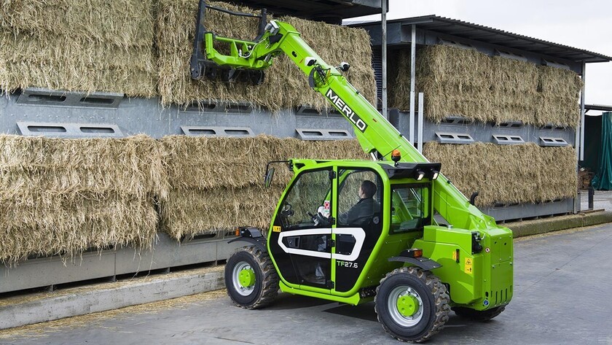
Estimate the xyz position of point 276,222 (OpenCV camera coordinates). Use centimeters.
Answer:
(-37, 62, 903)

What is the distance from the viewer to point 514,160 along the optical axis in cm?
1720

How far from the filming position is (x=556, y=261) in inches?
520

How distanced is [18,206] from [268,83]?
4.55 metres

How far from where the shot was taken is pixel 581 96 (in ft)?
67.1

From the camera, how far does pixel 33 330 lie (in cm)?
798

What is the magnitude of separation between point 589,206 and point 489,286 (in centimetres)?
1537

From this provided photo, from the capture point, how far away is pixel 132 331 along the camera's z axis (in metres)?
7.99

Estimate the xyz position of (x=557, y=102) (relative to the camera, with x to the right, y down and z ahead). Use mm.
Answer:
(6628, -1842, 18969)

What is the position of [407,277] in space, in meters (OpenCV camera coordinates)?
(1.08, 1.11, 7.64)

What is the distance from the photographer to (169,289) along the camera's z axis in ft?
31.8

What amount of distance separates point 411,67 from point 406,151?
586cm

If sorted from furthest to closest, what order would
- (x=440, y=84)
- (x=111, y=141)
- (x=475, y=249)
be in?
(x=440, y=84)
(x=111, y=141)
(x=475, y=249)

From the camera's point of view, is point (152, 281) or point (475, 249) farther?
point (152, 281)

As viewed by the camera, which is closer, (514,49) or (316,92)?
(316,92)

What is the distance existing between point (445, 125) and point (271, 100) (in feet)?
17.5

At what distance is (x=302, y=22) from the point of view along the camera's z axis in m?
11.9

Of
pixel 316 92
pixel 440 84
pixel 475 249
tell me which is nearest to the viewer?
pixel 475 249

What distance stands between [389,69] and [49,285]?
9.11m

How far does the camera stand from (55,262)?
8.84m

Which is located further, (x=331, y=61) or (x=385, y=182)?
(x=331, y=61)

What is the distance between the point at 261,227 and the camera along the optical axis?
11.1 metres

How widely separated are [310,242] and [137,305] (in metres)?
2.49
